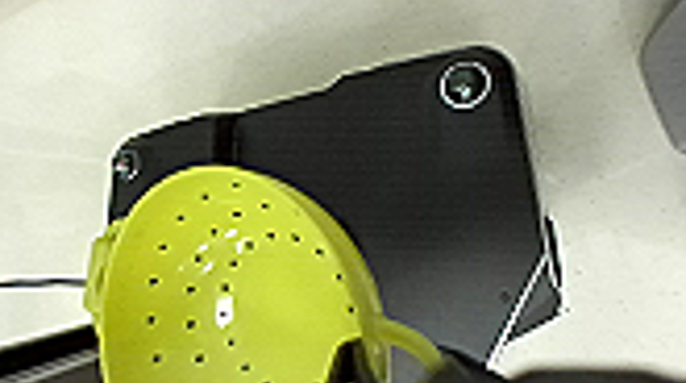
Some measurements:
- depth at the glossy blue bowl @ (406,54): Not in frame
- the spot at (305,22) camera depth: 86.2 centimetres
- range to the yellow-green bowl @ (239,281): 17.6 centimetres
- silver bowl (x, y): Not in frame
